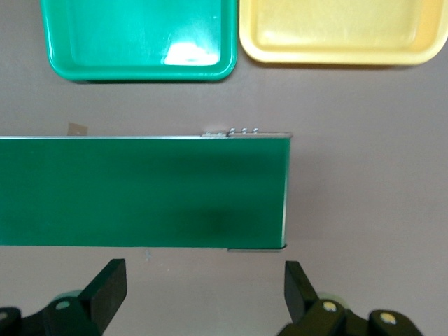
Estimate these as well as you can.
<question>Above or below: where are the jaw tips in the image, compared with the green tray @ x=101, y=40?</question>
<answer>below</answer>
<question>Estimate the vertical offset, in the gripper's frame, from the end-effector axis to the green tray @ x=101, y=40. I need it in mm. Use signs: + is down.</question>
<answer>-214</answer>
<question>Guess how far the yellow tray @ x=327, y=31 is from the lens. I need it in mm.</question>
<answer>365</answer>
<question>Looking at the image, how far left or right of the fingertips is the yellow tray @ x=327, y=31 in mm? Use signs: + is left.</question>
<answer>-151</answer>
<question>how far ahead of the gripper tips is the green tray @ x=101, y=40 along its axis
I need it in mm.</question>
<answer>238</answer>
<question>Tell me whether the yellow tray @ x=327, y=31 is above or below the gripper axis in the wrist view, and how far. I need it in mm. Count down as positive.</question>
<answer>-222</answer>
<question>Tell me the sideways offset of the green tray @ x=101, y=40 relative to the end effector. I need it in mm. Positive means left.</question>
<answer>160</answer>
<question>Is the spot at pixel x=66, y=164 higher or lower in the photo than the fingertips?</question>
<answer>higher</answer>
